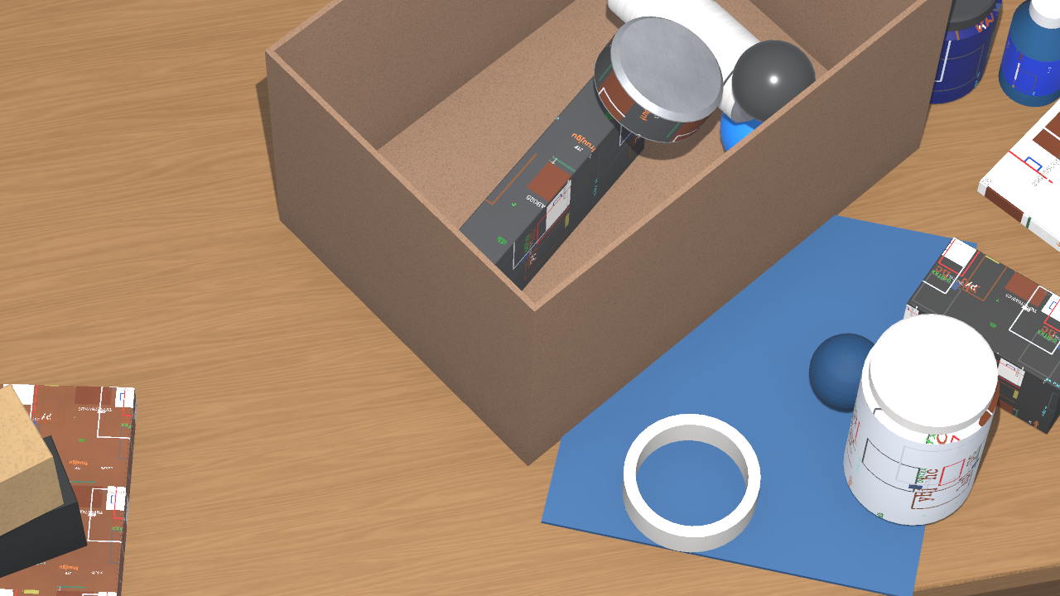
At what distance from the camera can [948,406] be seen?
2.233 metres

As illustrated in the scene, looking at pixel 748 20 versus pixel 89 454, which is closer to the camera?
pixel 89 454

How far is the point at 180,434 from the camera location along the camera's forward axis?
2382mm

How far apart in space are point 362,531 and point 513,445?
0.118 meters

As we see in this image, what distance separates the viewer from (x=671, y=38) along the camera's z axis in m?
2.374

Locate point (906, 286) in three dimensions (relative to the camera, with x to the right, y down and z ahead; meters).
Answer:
(0.264, -0.008, 2.444)

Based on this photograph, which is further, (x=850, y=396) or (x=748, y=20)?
(x=748, y=20)

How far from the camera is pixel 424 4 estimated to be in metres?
2.382

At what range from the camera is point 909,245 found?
8.073 feet

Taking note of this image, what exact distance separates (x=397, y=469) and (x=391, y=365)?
80 mm

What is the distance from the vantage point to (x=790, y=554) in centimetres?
234.4

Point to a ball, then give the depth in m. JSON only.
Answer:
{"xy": [770, 77], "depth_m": 2.333}

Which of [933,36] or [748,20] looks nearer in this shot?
[933,36]

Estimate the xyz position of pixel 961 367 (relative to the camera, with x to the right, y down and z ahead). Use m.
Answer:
(0.278, 0.045, 2.247)

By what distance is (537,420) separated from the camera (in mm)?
2323

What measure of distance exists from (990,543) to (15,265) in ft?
2.303

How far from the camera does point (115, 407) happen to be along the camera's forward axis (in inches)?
92.99

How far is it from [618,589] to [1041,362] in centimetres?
32.2
